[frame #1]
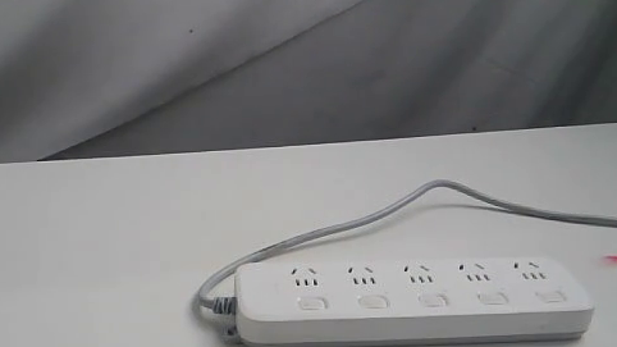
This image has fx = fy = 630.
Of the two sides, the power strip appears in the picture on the right.
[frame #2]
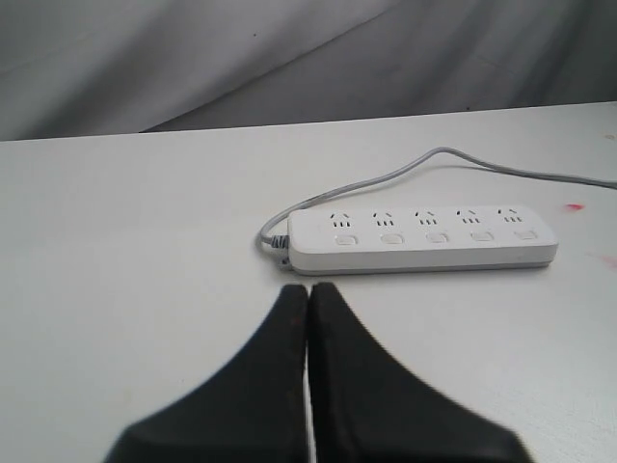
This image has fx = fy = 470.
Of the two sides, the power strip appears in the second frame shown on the right.
